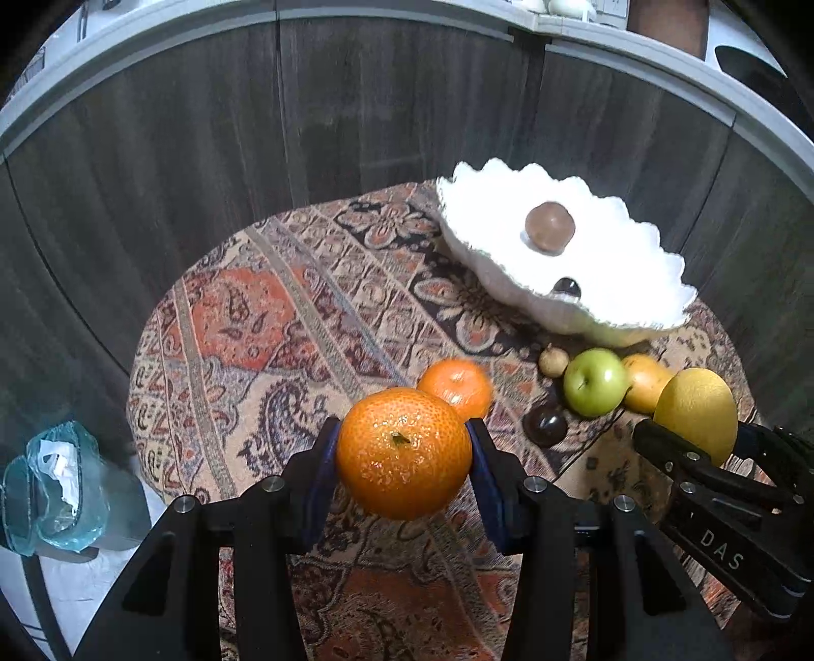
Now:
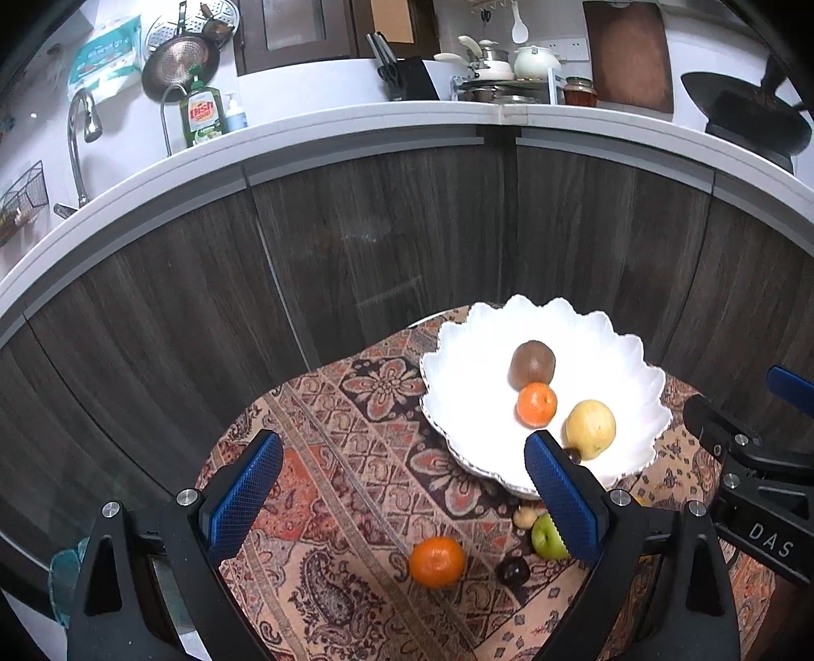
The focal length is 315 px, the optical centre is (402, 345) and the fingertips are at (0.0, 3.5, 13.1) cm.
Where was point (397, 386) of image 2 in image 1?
[400, 223]
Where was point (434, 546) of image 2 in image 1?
[455, 366]
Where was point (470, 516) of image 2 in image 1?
[488, 353]
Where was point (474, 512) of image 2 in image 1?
[492, 350]
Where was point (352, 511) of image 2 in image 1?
[338, 335]
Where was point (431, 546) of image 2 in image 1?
[451, 367]
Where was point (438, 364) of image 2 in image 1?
[454, 193]
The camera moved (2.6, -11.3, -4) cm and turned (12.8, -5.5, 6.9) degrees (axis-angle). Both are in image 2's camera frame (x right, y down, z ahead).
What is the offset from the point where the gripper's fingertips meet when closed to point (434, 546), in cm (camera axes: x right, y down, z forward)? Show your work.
Match in image 1: (455, 366)
Lens distortion: too large to triangulate
Depth ≈ 21.2 cm
Right of the camera ≈ 2.5 cm
Down from the camera ≈ 16.0 cm
Offset = (right, down, depth) − fingertips = (2.5, 16.0, 21.2) − (0.0, 3.5, 13.1) = (2.5, 12.5, 8.1) cm
Between the fingers? no
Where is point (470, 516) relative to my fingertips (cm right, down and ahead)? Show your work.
Match in image 1: (488, 353)
Lens distortion: too large to triangulate
Depth ≈ 25.9 cm
Right of the camera ≈ 6.4 cm
Down from the camera ≈ 16.1 cm
Offset = (right, down, depth) − fingertips = (6.4, 16.1, 25.9) − (0.0, 3.5, 13.1) = (6.4, 12.6, 12.8) cm
Between the fingers? no
